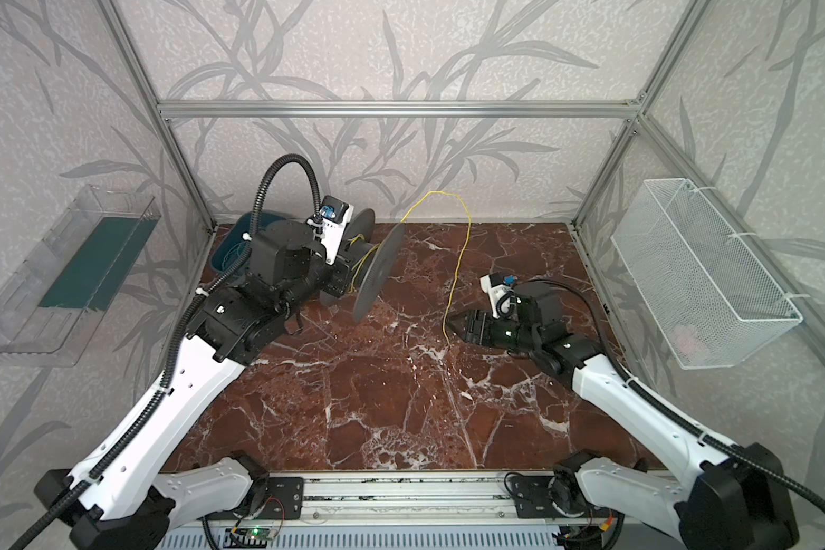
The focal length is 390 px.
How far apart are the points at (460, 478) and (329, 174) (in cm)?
83.7
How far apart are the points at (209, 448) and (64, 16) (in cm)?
87.5
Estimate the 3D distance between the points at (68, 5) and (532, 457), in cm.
126.0
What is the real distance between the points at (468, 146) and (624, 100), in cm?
38.9
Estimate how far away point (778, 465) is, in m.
0.41
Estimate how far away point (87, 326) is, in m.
0.62
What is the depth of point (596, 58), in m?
0.90
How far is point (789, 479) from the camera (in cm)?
38.8
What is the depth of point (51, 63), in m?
0.69
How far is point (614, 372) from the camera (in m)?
0.54
